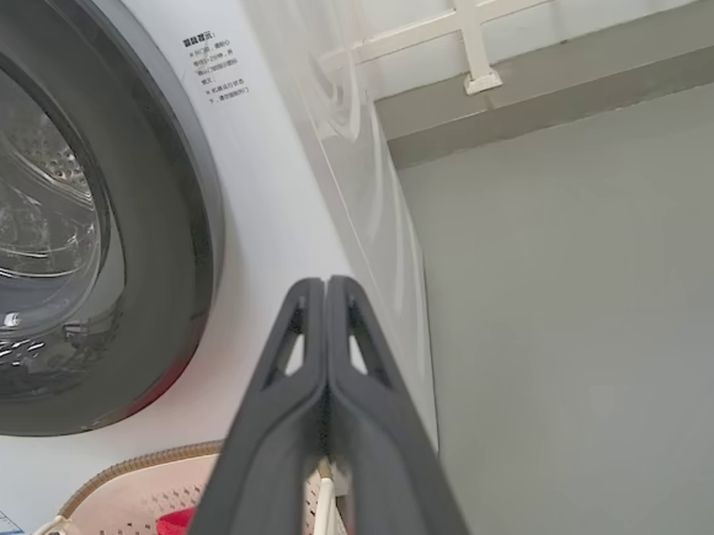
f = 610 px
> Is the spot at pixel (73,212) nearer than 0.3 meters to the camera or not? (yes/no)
No
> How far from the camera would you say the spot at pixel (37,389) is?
About 54.6 centimeters
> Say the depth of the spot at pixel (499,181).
About 116.6 centimeters
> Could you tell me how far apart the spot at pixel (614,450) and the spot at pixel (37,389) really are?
About 57.5 centimeters
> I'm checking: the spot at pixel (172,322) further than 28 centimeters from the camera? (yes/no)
Yes
